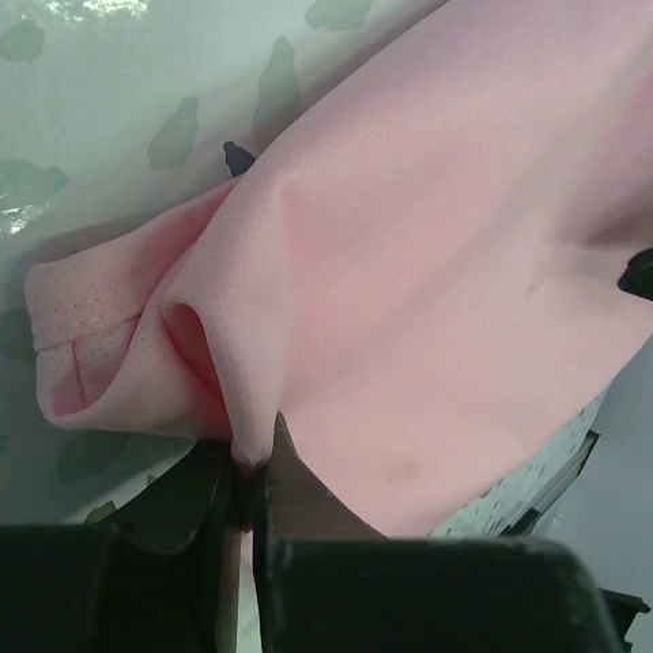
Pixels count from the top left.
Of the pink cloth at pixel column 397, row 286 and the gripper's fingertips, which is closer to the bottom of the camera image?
The gripper's fingertips are closer to the bottom edge than the pink cloth at pixel column 397, row 286.

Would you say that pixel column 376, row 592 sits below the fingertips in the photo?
Yes.

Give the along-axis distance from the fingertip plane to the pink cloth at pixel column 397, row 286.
For the fingertips to be even with the pink cloth, the arm must advance 28 mm.

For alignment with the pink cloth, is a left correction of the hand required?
No

